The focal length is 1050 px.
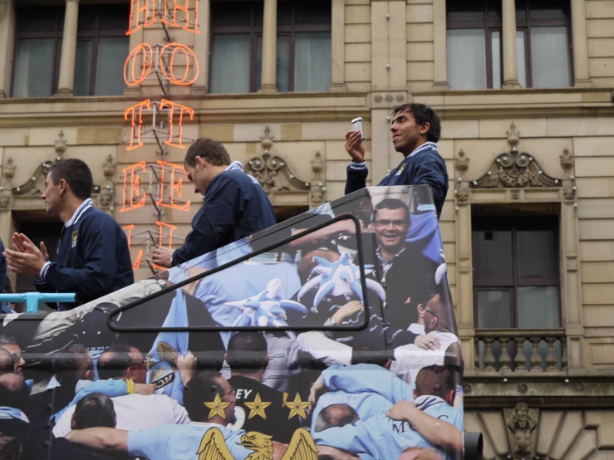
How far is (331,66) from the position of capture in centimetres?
2167

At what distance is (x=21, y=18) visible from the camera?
22.6 metres

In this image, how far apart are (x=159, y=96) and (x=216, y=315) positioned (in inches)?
662

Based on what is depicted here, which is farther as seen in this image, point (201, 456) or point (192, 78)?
point (192, 78)

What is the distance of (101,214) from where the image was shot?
6262mm

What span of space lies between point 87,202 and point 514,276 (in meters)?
15.4

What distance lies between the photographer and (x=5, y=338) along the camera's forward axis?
5.07 meters

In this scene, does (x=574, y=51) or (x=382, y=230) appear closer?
(x=382, y=230)

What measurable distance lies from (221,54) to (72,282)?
1669 centimetres

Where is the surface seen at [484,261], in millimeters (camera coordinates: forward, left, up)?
(20750, -3508, -615)

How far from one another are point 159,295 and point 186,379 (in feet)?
1.56

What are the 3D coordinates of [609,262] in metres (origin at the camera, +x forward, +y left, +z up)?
(19.88, -5.72, -0.62)

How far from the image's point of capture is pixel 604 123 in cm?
2067

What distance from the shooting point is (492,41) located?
2159 centimetres

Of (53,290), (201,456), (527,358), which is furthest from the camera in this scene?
(527,358)

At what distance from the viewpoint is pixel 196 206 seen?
68.1 feet

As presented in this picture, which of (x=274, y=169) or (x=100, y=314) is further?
(x=274, y=169)

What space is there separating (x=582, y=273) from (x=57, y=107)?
10.9 metres

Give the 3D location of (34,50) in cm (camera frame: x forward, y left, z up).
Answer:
(2248, 583, 385)

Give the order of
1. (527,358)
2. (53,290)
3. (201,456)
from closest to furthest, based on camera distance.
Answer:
(201,456), (53,290), (527,358)

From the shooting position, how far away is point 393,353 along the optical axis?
4.78 m

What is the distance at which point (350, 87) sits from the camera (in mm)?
21297

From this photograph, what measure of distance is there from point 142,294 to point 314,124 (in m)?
16.2
